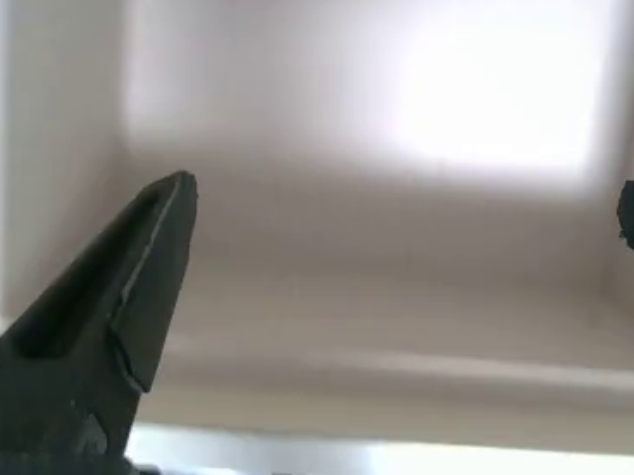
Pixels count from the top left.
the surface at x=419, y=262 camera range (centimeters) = 37.5
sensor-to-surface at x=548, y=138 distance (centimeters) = 35.3
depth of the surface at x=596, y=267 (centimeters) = 36.6
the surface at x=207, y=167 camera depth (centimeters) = 36.1
